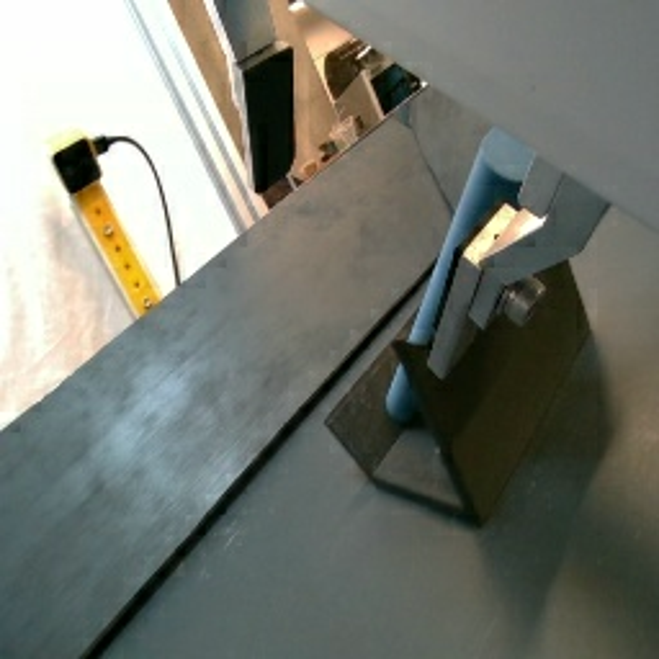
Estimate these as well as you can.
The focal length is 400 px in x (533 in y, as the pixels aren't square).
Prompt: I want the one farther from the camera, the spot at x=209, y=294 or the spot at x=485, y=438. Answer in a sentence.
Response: Depth comparison of the spot at x=209, y=294 and the spot at x=485, y=438: the farther is the spot at x=209, y=294.

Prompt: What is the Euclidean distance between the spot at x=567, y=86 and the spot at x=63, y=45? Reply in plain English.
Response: Straight-line distance, the spot at x=567, y=86 to the spot at x=63, y=45: 632 mm.

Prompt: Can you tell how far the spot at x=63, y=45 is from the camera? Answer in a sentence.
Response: The range from the camera to the spot at x=63, y=45 is 516 mm.

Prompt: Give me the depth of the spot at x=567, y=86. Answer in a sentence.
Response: Seen from the camera, the spot at x=567, y=86 lies at a depth of 73 mm.

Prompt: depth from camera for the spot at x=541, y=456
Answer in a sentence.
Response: The picture puts the spot at x=541, y=456 at a depth of 185 mm.

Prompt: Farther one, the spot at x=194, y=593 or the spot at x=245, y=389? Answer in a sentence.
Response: Depth comparison of the spot at x=194, y=593 and the spot at x=245, y=389: the farther is the spot at x=245, y=389.

